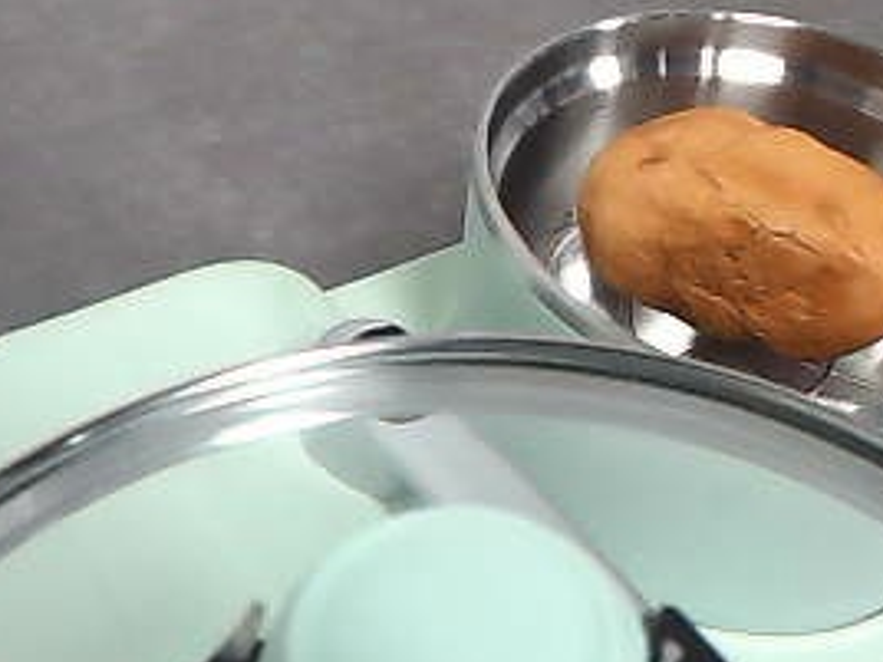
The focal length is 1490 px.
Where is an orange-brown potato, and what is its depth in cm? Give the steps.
Pixel: (752, 232)
Edges: (713, 338), (789, 131)
Apparent span = sqrt((789 - 713)**2 + (338 - 131)**2) = 221 px
Physical span ~ 5.9 cm
Depth = focal length * physical span / apparent span = 1490 * 5.9 / 221 = 39.8 cm
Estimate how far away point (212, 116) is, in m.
0.60
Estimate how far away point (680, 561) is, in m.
0.37
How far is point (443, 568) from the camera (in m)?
0.12
